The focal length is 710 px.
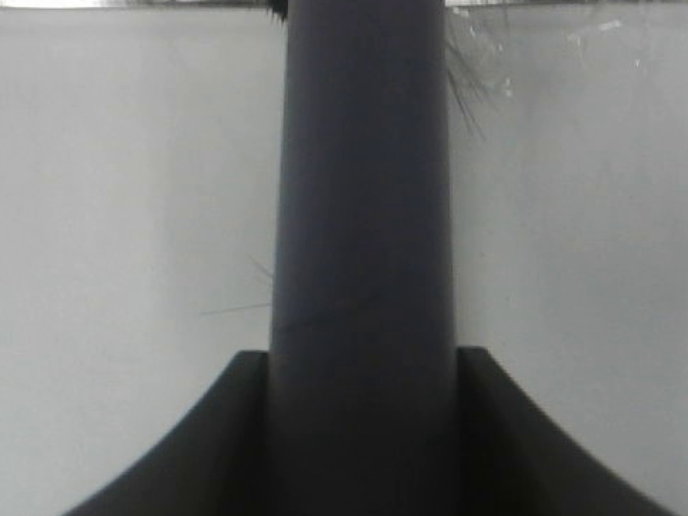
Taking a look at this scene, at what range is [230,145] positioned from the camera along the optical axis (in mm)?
225

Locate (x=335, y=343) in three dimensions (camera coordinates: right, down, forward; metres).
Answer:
(-0.001, 0.012, 0.100)

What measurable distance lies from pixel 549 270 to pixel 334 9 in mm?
156

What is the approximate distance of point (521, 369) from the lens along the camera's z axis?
0.806 feet

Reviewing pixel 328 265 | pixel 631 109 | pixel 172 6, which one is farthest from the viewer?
pixel 631 109

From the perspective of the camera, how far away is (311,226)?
10.5 centimetres

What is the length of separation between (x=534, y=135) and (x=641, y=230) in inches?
2.01

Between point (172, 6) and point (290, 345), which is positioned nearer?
point (290, 345)

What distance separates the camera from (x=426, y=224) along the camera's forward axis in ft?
0.347

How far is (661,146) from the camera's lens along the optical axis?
0.242 metres

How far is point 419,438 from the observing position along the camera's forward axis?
0.326ft

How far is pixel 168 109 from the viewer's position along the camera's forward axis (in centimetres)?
22.1

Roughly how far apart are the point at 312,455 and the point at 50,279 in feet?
0.505

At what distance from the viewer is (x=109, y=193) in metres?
0.223

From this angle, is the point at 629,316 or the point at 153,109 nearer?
the point at 153,109

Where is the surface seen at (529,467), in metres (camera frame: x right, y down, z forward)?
(0.021, 0.024, 0.082)

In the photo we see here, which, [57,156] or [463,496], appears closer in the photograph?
[463,496]

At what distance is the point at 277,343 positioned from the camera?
0.348ft

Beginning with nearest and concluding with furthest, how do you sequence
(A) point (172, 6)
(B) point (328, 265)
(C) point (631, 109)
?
(B) point (328, 265)
(A) point (172, 6)
(C) point (631, 109)

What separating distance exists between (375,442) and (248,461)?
0.058 feet

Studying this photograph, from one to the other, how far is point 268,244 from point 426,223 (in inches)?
5.11

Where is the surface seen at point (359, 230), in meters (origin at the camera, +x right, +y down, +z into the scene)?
(0.002, -0.004, 0.103)

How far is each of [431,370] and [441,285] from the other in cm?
1.3
